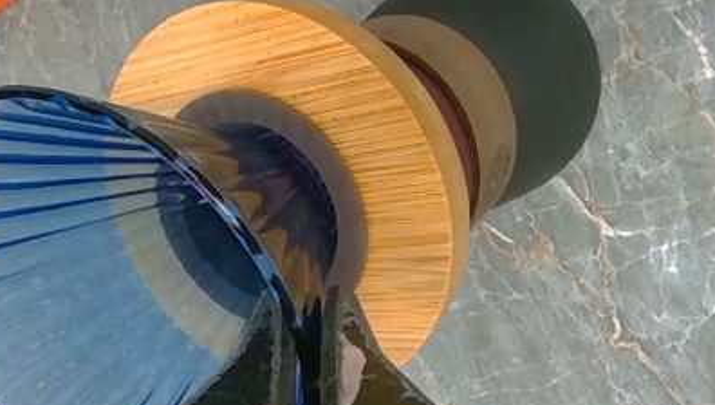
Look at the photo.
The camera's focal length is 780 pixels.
Query: delta depth the surface at (596, 241) vs the surface at (331, 141)?
Result: 14cm
Query: Along the viewing direction, how far away is the surface at (694, 96)?
Result: 27cm
Query: If I'm looking through this camera, how far away is the surface at (631, 192)?
Result: 29cm
Query: Can you tell how far the surface at (685, 320) is from the camera?
Result: 30cm
Query: Quick one: depth of the surface at (343, 6)?
Result: 32cm
Query: The surface at (325, 357) — depth?
Result: 10cm
Query: What distance is there between the surface at (694, 96) and the surface at (343, 6)?
Result: 14cm
